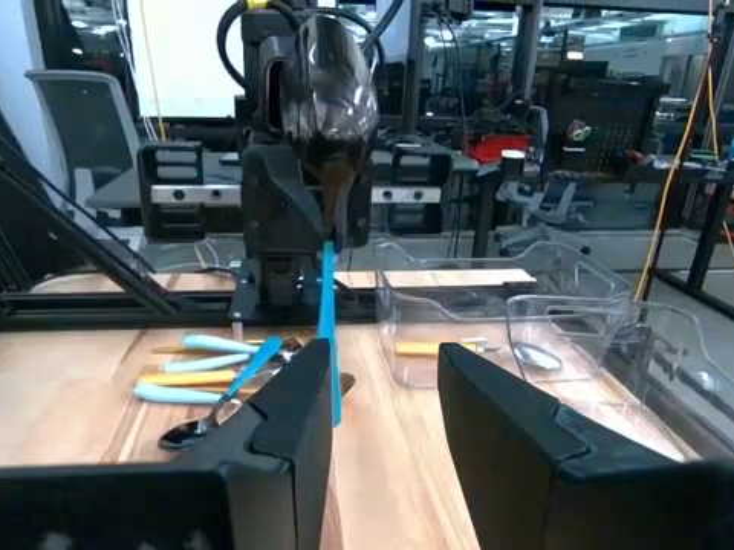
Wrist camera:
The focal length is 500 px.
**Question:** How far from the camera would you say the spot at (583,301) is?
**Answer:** approximately 483 millimeters

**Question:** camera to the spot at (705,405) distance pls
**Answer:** approximately 448 millimeters

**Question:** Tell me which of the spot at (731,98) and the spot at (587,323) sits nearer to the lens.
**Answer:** the spot at (587,323)

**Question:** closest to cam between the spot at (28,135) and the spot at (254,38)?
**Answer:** the spot at (254,38)

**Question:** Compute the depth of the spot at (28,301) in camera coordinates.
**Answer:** approximately 604 millimeters

